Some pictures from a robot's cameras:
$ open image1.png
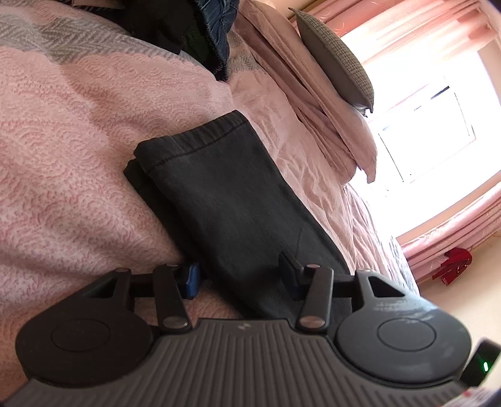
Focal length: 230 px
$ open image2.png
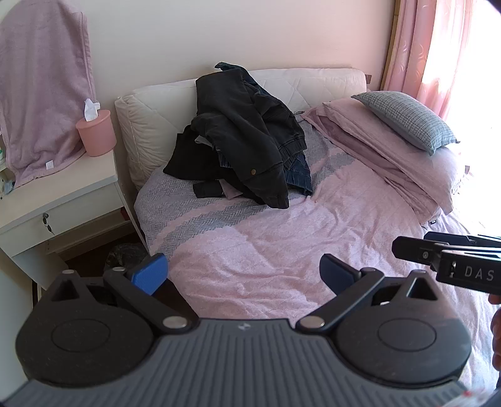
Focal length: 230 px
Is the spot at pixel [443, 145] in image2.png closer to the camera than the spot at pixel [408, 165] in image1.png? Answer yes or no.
yes
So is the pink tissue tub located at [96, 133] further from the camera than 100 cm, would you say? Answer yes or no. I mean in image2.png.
no
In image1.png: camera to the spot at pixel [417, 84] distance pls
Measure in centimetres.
143.3 cm
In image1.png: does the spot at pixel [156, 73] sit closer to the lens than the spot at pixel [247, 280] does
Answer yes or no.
no
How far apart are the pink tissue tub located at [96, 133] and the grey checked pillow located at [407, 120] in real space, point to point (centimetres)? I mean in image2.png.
114.1 cm
